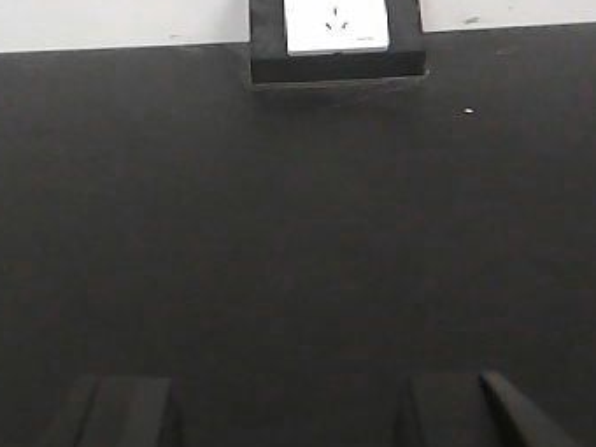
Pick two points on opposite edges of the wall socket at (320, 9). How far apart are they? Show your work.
Physical size ~ 8.6 cm
Endpoints: (284, 11), (384, 6)
Size in pixels = sqrt((384 - 284)**2 + (11 - 6)**2) = 100 px
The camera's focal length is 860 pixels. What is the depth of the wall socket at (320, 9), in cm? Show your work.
Depth = focal length * physical size / size in pixels = 860 * 8.6 / 100 = 74.0 cm
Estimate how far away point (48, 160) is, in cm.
65.4
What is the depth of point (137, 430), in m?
0.102
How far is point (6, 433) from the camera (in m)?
0.440
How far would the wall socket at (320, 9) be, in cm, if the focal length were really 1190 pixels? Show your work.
Depth = focal length * physical size / size in pixels = 1190 * 8.6 / 100 = 102.3 cm
